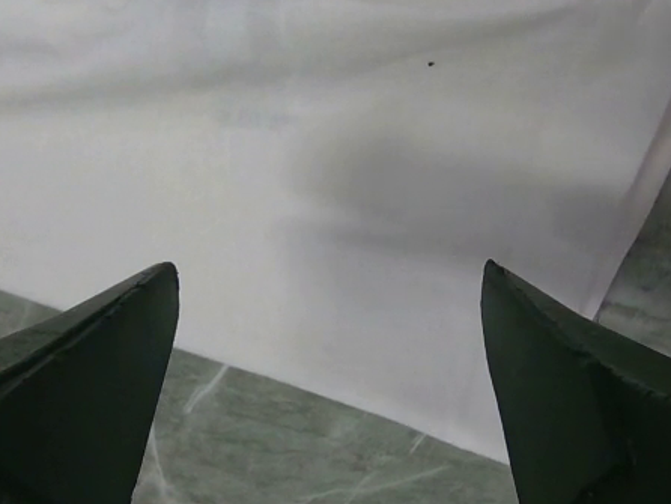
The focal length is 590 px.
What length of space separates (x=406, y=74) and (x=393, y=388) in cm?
11.2

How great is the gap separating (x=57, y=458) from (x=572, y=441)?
0.254ft

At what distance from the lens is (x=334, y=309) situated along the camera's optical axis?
0.21 metres

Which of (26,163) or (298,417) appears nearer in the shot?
(26,163)

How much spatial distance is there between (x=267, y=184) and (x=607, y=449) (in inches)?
5.48

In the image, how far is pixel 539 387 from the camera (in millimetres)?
103

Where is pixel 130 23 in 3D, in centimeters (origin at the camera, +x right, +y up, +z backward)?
(-6.4, 7.1, -18.0)

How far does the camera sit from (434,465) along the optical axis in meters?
0.23

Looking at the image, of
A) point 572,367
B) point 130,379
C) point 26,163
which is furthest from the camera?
point 26,163

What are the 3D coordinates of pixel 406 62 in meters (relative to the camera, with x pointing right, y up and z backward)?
(0.021, 0.054, -0.166)

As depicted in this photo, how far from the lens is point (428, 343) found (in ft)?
0.67

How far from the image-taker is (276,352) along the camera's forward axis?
22.3cm

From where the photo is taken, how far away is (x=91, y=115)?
198 mm

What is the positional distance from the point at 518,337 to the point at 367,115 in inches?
3.43

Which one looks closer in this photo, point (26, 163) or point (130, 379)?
point (130, 379)

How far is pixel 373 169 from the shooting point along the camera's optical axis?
0.18 m

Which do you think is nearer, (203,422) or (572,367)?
(572,367)

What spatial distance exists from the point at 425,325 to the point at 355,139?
0.07 m

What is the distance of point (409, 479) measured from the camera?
237 mm

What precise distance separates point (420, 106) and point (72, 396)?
119mm

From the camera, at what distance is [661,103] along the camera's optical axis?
0.505ft

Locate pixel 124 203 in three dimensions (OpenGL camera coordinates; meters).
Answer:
(-0.076, 0.017, -0.212)

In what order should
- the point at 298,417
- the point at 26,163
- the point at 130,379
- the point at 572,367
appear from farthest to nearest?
the point at 298,417 → the point at 26,163 → the point at 130,379 → the point at 572,367
